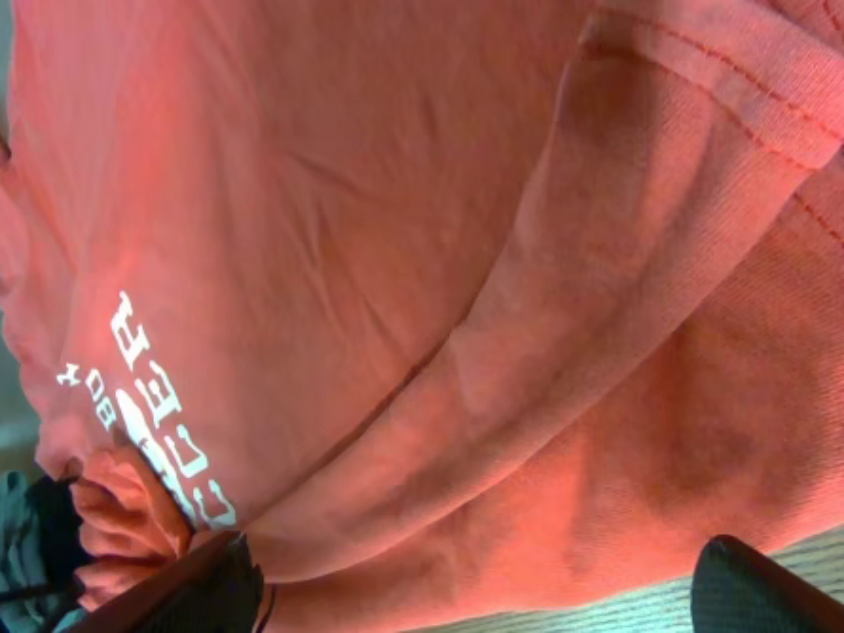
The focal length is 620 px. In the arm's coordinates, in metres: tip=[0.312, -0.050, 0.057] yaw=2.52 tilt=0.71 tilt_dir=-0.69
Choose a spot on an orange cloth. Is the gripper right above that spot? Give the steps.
Orange cloth: at (520, 304)
Going straight down, the gripper lands at: (666, 407)
Error right in the image: about -0.038 m
Error up in the image: about 0.018 m
Image right, in the arm's axes = (cos(yaw), sin(yaw)) = (cos(2.52), sin(2.52)) = (-0.813, 0.582)
Image up, in the arm's axes = (-sin(yaw), cos(yaw)) = (-0.582, -0.813)
Move = error right * image right + error up * image up = -0.038 * (-0.813, 0.582) + 0.018 * (-0.582, -0.813) = (0.020, -0.037) m
Target = tip + move = (0.312, -0.050) + (0.020, -0.037) = (0.332, -0.087) m
Distance to move = sqrt(0.020^2 + (-0.037)^2) = 0.042 m
Lined up (within 0.02 m)? 0.042 >= 0.02, so no
